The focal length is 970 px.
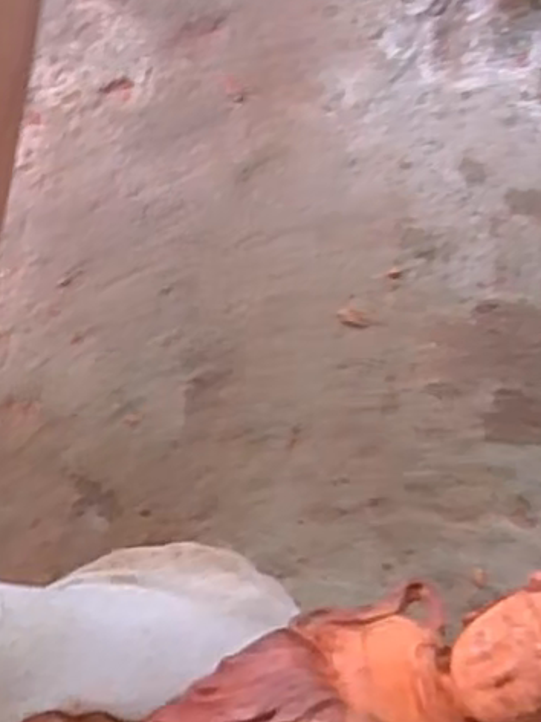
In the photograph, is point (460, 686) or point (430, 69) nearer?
point (460, 686)

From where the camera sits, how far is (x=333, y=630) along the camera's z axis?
1.162ft

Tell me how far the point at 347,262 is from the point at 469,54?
0.140 meters

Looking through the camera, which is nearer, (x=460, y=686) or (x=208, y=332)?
(x=460, y=686)

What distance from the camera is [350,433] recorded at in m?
0.483

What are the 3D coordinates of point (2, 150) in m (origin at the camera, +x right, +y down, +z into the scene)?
(-0.092, -0.072, 0.322)

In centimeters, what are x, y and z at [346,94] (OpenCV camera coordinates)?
(4.1, -14.5, 51.5)

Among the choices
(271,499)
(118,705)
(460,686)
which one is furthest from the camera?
(271,499)

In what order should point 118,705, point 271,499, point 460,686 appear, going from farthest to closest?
point 271,499, point 118,705, point 460,686

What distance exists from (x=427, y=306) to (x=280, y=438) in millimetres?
99

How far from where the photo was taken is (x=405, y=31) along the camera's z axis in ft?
1.718

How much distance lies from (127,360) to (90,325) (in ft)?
0.084

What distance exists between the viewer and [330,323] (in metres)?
0.491

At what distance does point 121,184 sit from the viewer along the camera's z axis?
49.6 cm

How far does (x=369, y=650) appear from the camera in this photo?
1.150 ft

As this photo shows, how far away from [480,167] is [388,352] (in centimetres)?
11.2

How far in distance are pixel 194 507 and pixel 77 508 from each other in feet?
0.184

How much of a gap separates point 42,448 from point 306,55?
25.1 cm

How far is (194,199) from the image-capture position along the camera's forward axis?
497mm

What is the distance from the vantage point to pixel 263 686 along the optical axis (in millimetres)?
341

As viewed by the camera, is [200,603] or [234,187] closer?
[200,603]

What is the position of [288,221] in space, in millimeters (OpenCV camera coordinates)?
(9, -73, 500)

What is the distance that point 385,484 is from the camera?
479 millimetres
